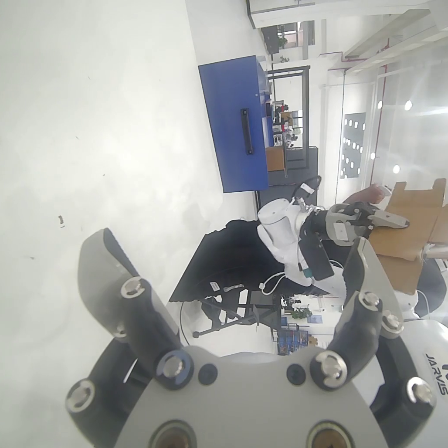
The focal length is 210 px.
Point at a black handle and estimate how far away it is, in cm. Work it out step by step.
Pixel: (244, 112)
Edge pixels: (244, 108), (249, 154)
Apparent span = √((249 - 244)² + (154 - 108)²) = 46 px
True span ≈ 13.7 cm
Depth = focal length · true span / apparent span = 210 · 13.7 / 46 = 62.5 cm
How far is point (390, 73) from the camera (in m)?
5.618
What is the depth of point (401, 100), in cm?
541.7
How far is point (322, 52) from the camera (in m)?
5.964
